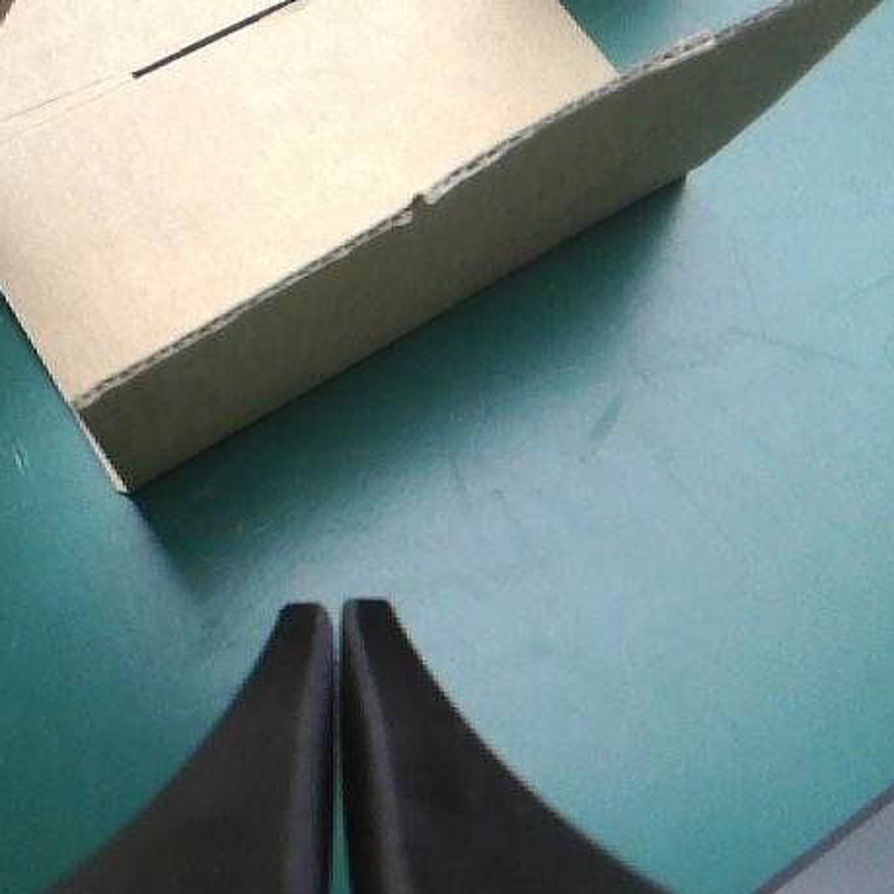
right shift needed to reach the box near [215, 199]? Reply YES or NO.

NO

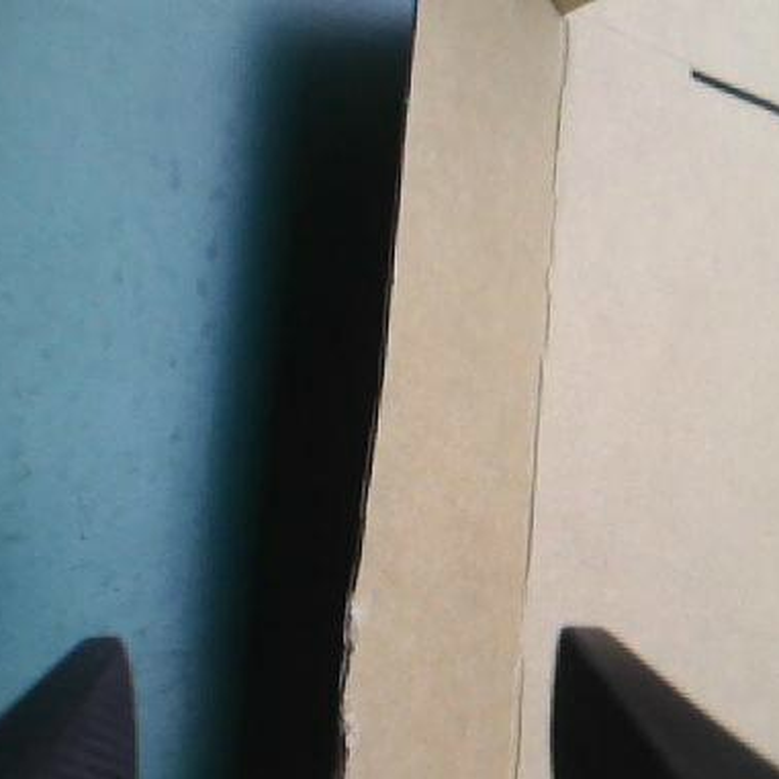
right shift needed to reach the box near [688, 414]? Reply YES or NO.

YES

